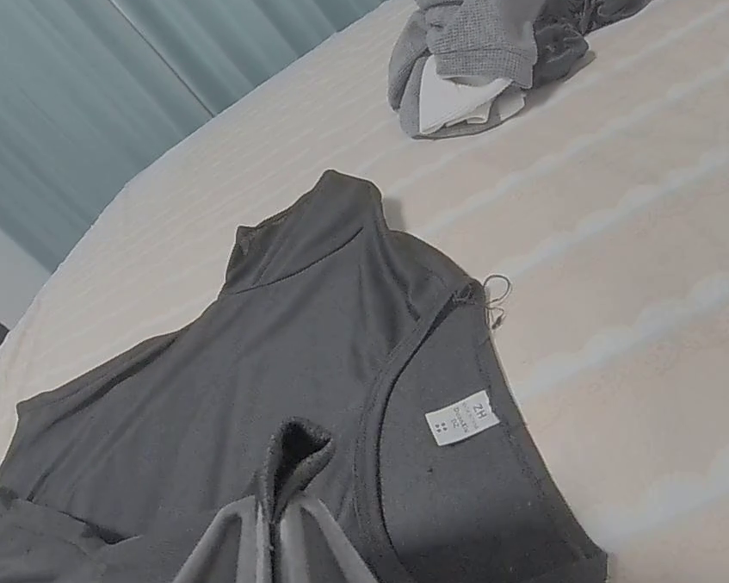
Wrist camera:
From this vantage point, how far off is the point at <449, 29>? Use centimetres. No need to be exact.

35 centimetres, roughly.

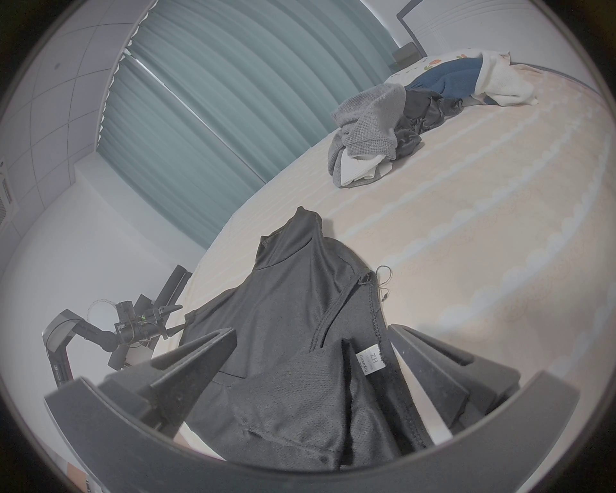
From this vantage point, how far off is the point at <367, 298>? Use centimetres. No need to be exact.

15 centimetres, roughly.

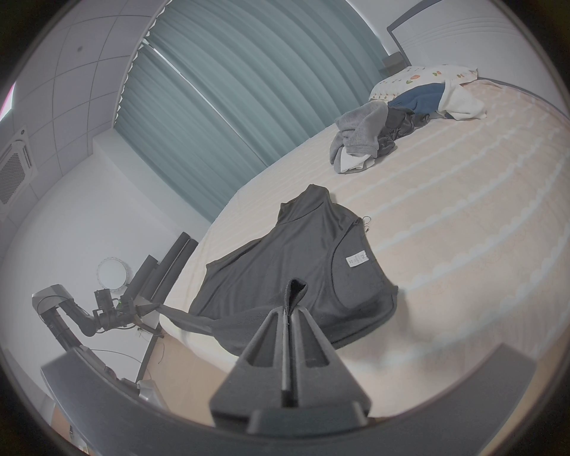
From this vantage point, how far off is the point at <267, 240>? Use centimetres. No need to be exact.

44 centimetres, roughly.

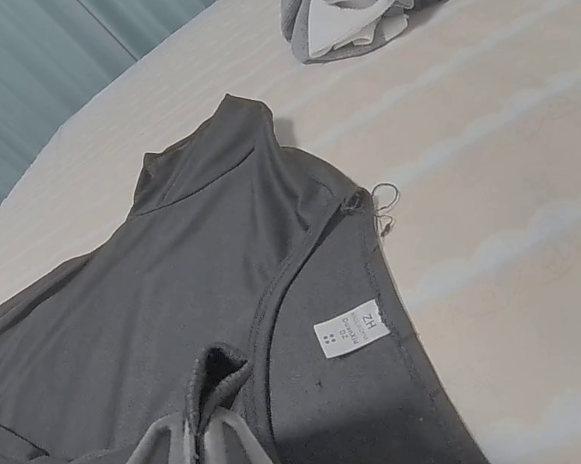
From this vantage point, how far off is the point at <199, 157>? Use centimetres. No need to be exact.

35 centimetres, roughly.

